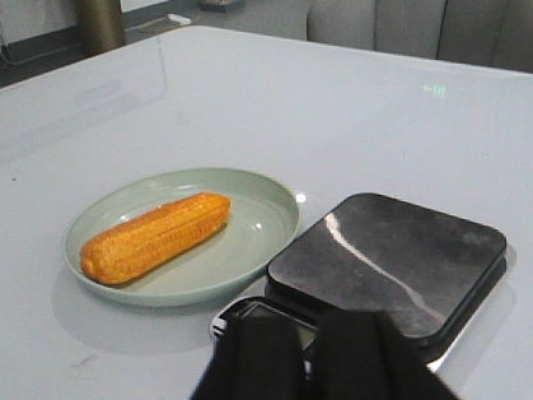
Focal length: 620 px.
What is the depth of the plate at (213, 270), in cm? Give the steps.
Real size ≈ 19.2 cm
Edge pixels: (65, 261), (299, 214)
Size in pixels = √((299 - 65)² + (261 - 214)²) = 239 px
Distance = focal length · real size / size in pixels = 620 · 19.2 / 239 = 49.8 cm
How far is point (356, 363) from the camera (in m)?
0.092
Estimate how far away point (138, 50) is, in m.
1.097
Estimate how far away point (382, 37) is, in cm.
126.3
